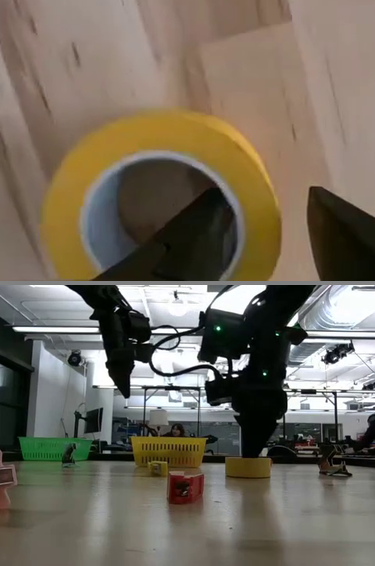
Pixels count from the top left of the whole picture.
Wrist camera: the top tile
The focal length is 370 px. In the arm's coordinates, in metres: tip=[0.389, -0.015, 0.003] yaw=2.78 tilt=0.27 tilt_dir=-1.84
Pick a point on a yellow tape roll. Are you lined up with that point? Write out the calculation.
Yellow tape roll: at (81, 179)
Where the gripper would land: (269, 201)
Gap right in the image ≈ -0.048 m
Gap up in the image ≈ 0.009 m
Image right, in the arm's axes = (cos(yaw), sin(yaw)) = (cos(2.78), sin(2.78)) = (-0.935, 0.354)
Image up, in the arm's axes = (-sin(yaw), cos(yaw)) = (-0.354, -0.935)
Move = gap right × image right + gap up × image up = -0.048 × (-0.935, 0.354) + 0.009 × (-0.354, -0.935) = (0.042, -0.025) m
Goal = tip + move = (0.389, -0.015) + (0.042, -0.025) = (0.431, -0.040) m
Distance to move = √(0.042² + (-0.025)²) = 0.049 m
Lined up (within 0.02 m)? 0.049 ≥ 0.02, so no
